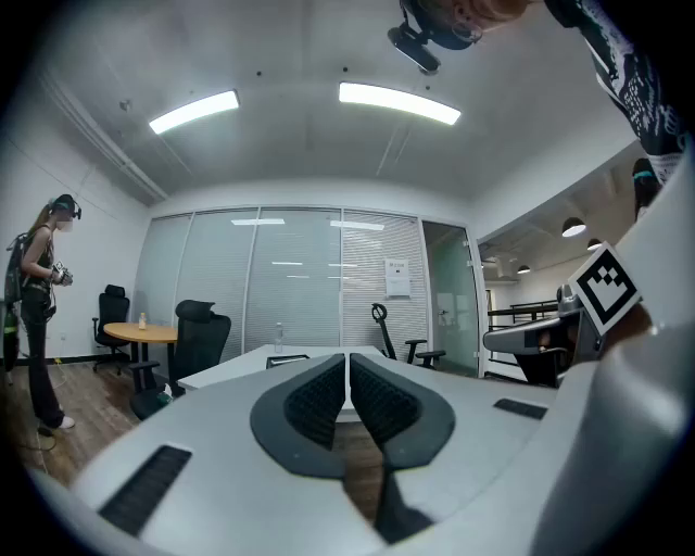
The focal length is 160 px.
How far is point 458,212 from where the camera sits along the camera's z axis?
7.406ft

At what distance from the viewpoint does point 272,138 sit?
1.924 meters

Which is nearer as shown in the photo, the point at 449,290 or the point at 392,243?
the point at 392,243

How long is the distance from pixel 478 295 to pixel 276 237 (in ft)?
9.498

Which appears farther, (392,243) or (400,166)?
(400,166)

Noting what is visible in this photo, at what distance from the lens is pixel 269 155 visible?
2.127 metres

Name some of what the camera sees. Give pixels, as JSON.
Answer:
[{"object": "glass wall", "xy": [294, 282]}]

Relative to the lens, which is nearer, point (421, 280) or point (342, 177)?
point (421, 280)

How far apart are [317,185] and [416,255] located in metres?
1.654

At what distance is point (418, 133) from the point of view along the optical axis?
187.3 cm

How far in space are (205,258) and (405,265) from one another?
2.534m

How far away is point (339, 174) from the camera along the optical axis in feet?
7.093

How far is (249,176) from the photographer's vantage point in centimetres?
202.1

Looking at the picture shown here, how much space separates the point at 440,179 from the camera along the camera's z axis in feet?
7.642

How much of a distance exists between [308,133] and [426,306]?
293.8 cm

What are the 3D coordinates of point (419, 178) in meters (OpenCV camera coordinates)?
(1.216, -1.590, 2.281)

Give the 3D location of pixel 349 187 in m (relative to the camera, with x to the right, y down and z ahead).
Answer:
(0.064, -1.258, 2.132)

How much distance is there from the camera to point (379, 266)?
1.924 metres
